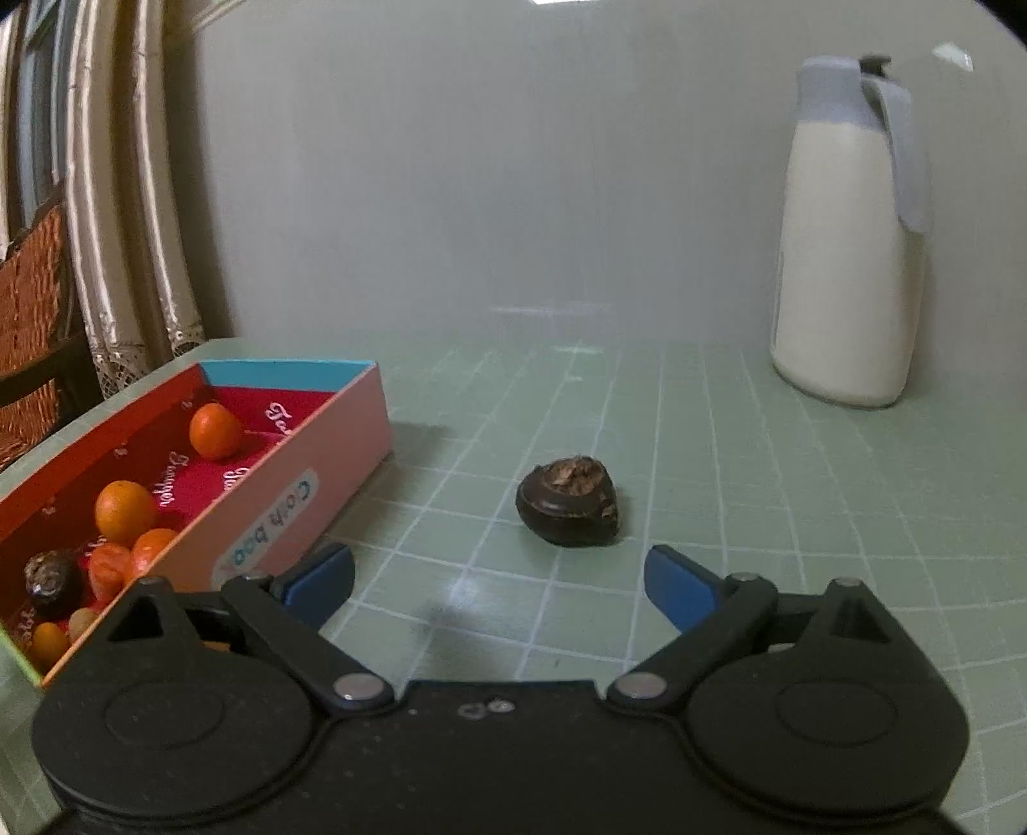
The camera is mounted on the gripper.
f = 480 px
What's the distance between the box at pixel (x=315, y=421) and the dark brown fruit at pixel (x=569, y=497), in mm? 118 millimetres.
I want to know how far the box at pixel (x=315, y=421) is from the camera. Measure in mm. 208 millimetres.
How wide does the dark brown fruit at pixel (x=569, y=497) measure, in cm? 4.3 centimetres.
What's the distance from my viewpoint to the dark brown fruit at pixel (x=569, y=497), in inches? 7.8 inches.
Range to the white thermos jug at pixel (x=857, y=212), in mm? 223 millimetres.
